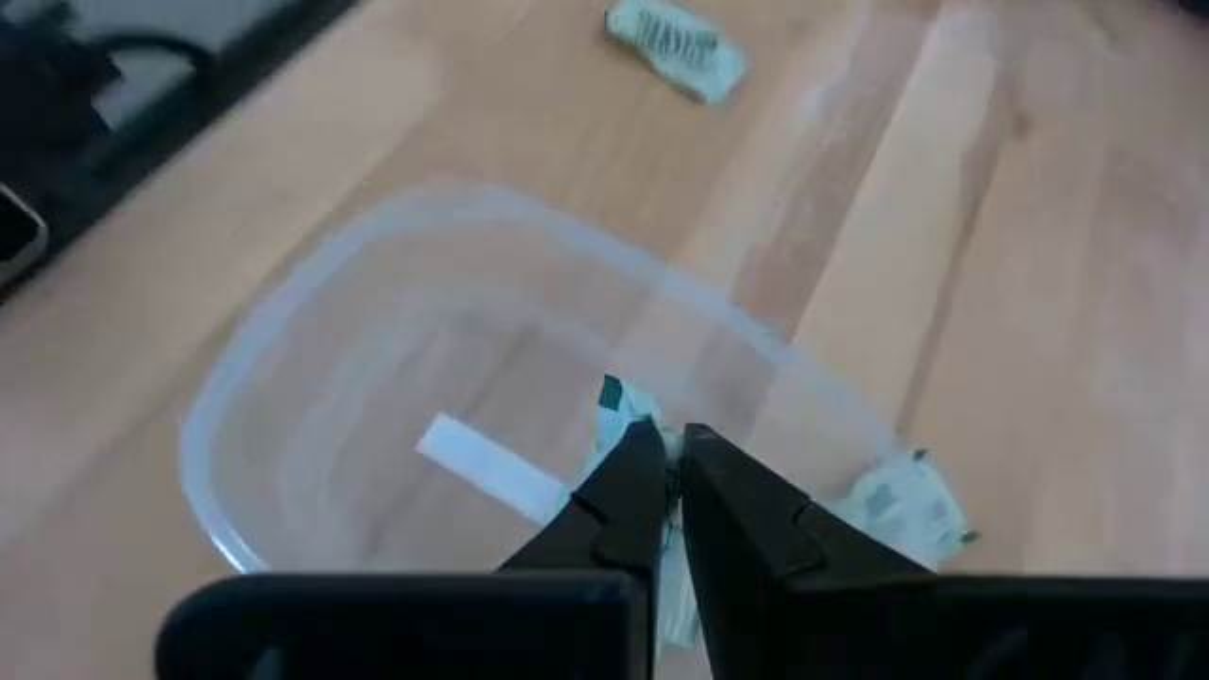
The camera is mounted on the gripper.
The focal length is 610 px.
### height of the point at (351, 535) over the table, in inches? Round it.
Approximately 0 inches.

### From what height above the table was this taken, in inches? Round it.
Approximately 6 inches.

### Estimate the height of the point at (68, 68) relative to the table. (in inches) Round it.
Approximately 1 inch.

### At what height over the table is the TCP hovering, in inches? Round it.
Approximately 2 inches.

